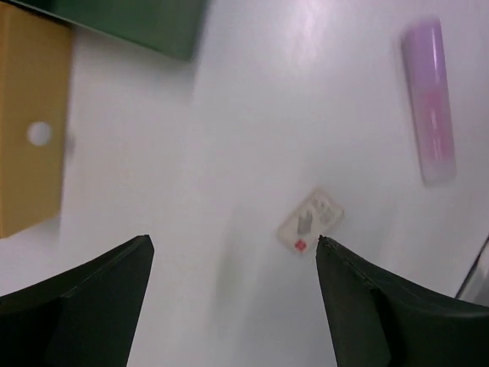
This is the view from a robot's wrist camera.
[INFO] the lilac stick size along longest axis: 122mm
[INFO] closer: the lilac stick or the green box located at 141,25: the lilac stick
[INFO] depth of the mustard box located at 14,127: 266mm
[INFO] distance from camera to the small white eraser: 295mm
